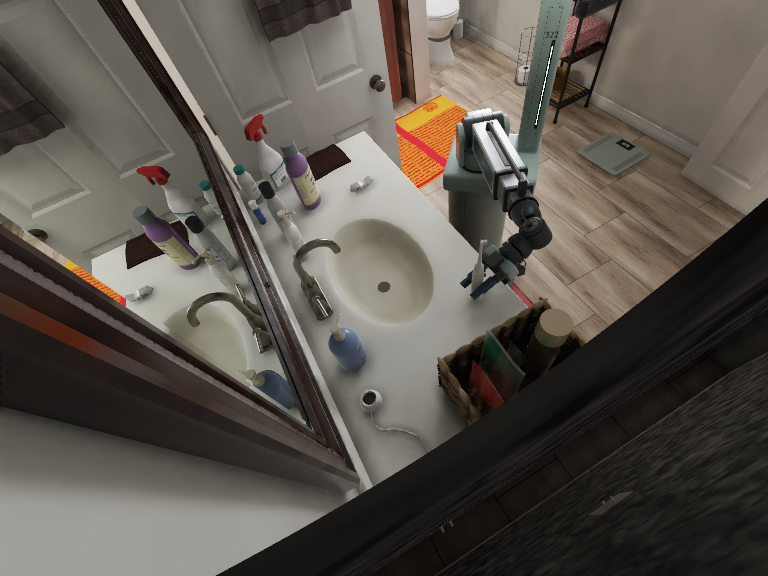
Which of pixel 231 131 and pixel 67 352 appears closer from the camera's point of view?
pixel 67 352

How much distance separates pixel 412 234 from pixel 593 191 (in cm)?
177.0

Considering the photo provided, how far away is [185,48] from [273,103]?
0.379 m

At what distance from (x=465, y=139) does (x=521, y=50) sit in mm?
2613

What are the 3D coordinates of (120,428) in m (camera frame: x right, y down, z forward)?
(-0.146, 0.078, 0.204)

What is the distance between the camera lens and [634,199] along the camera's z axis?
7.542 ft

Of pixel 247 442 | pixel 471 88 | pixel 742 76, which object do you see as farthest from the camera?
pixel 471 88

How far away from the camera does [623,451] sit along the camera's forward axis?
1379 mm

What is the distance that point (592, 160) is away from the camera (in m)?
2.499

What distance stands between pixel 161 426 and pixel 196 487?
63mm

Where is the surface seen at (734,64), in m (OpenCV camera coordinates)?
(1.891, -1.206, 1.977)

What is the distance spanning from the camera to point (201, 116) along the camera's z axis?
92.33 inches

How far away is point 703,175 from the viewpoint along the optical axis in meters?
2.213

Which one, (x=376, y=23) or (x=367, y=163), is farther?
(x=376, y=23)

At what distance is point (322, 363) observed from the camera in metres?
1.032

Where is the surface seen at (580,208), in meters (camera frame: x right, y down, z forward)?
(1.248, -0.505, 2.327)

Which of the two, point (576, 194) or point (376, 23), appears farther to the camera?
point (576, 194)

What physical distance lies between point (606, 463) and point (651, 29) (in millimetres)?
2540

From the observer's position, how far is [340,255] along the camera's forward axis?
131.2 cm

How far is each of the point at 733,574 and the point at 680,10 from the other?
2.915m

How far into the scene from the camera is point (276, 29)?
1383mm

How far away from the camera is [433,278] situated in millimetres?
1133

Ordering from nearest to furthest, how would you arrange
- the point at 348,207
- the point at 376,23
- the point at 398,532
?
the point at 398,532 → the point at 348,207 → the point at 376,23
